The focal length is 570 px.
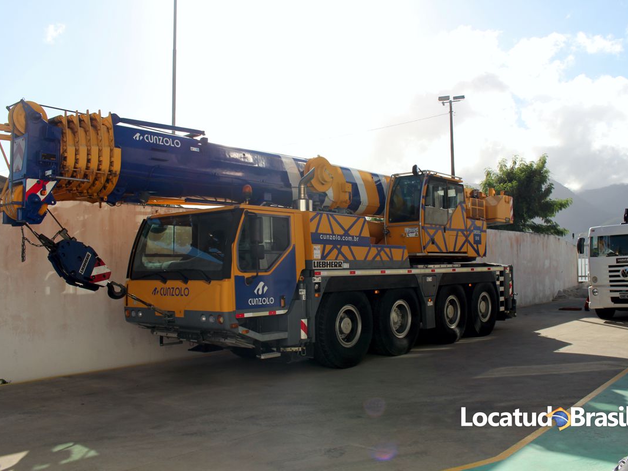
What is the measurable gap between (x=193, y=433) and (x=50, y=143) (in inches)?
147

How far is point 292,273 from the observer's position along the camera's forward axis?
816cm

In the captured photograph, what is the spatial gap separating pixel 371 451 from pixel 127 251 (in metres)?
6.28

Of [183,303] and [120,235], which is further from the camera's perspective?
[120,235]

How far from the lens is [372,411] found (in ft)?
20.7

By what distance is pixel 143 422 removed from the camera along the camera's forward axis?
6.19m

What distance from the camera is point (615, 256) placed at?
15231mm

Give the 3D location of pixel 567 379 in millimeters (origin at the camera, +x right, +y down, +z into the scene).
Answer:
(3442, 1957, 7602)

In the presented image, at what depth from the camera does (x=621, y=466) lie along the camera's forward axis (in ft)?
7.81

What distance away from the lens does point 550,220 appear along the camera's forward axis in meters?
29.8

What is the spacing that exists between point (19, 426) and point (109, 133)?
3.49 m

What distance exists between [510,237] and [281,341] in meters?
14.2

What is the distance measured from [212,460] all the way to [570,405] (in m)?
3.96

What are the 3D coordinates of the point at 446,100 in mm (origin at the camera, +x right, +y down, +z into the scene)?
(6988, -7126, 29652)

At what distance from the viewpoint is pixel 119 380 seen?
8.58m

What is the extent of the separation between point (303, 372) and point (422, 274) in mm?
3200

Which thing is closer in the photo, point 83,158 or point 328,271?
point 83,158

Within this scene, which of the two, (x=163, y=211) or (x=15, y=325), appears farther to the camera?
(x=163, y=211)

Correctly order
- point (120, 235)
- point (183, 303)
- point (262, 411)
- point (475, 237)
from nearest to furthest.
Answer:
point (262, 411)
point (183, 303)
point (120, 235)
point (475, 237)

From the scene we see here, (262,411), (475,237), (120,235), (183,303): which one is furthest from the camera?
(475,237)

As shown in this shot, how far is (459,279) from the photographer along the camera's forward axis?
11867mm

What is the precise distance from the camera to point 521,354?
32.2 feet

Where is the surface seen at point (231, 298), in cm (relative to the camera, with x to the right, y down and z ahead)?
(-104, 80, 721)
